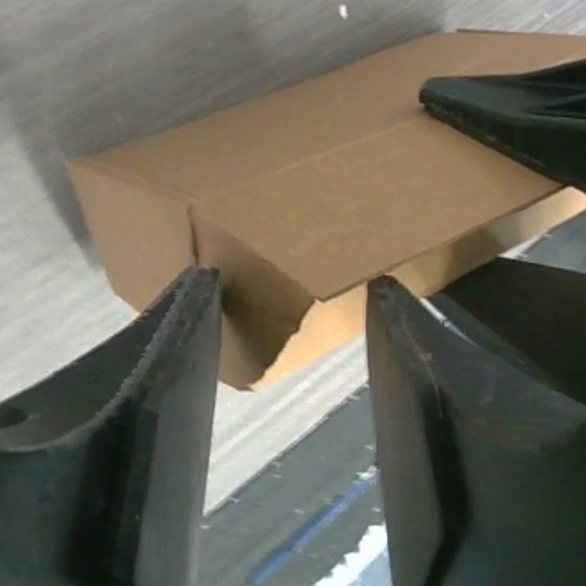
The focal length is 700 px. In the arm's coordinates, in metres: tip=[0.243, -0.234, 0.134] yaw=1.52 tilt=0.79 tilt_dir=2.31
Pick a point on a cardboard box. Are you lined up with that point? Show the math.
Cardboard box: pixel (318, 187)
Going straight down, the gripper lands at: (113, 164)
Gap right in the picture ≈ 0.018 m
Gap up in the picture ≈ 0.013 m, ignoring height (the point only appears below the landing spot because of the viewpoint)
Picture right, in the arm's axes = (cos(yaw), sin(yaw)) = (cos(1.52), sin(1.52)) = (0.051, 0.999)
Picture up, in the arm's axes = (-sin(yaw), cos(yaw)) = (-0.999, 0.051)
Move = gap right × picture right + gap up × picture up = 0.018 × (0.051, 0.999) + 0.013 × (-0.999, 0.051) = (-0.012, 0.019) m
Target = tip + move = (0.243, -0.234) + (-0.012, 0.019) = (0.231, -0.215) m
Length of the move = √((-0.012)² + 0.019²) = 0.022 m
Lined up (within 0.02 m)? 0.022 ≥ 0.02, so no
